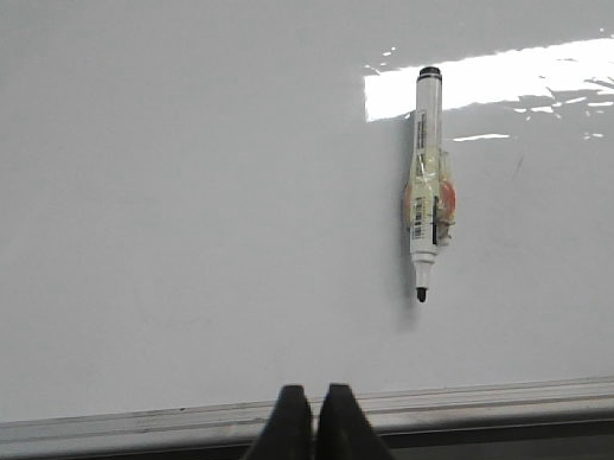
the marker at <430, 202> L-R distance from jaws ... Right 7cm
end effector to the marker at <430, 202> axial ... 21cm
